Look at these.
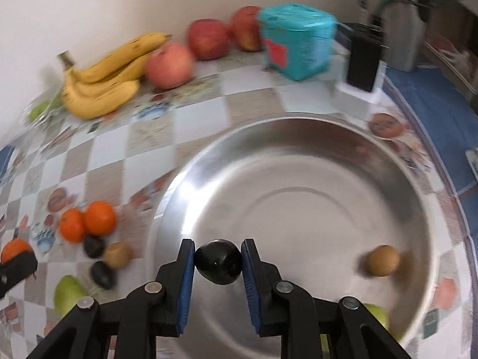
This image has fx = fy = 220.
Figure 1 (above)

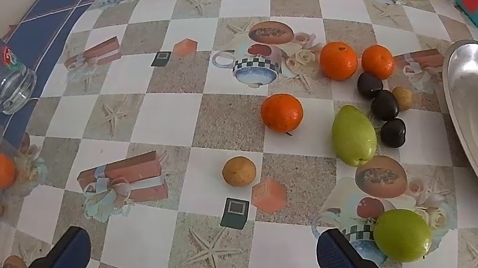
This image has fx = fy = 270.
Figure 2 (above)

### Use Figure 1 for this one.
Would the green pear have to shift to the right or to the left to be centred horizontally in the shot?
right

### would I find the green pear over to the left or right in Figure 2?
right

